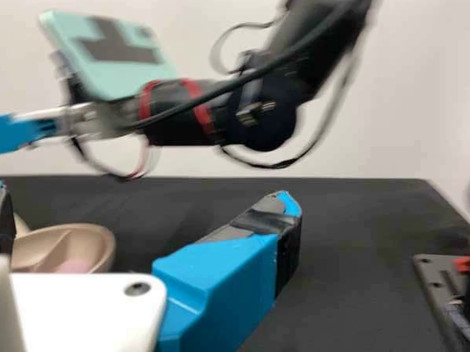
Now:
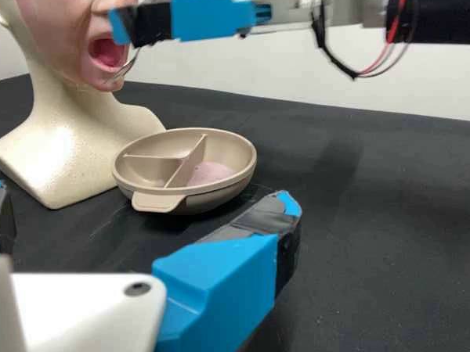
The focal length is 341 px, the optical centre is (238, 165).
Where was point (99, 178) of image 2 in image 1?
out of view
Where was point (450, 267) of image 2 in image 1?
[280, 324]
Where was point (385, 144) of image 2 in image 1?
[244, 210]
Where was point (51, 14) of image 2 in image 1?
out of view
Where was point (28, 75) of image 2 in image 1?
out of view
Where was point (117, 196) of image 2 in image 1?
out of view
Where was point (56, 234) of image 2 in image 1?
out of view
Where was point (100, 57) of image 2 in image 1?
out of view
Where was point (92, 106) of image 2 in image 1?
out of view
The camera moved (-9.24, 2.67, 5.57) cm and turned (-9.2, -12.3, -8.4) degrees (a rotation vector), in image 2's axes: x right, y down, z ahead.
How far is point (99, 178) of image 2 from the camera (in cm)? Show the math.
Match in image 1: out of view, so can't triangulate
Depth by eye ~ 45.1 cm
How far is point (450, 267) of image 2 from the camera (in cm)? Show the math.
Match in image 1: (280, 324)
Lens distortion: small
Without the rotation = (280, 324) rotated by (9.2, 12.3, 8.4) degrees = (332, 276)
Shift in x = 332 - 450 = -118 px
Pixels from centre = 332 - 238 = 94 px
Depth = (focal length * move right - pixels from centre * move ahead) / shift = (341 * (-9.24) - 94 * 5.57) / (-118) = (-3150.84 - 523.58) / (-118) = -3674.42 / (-118) = 31.1 cm
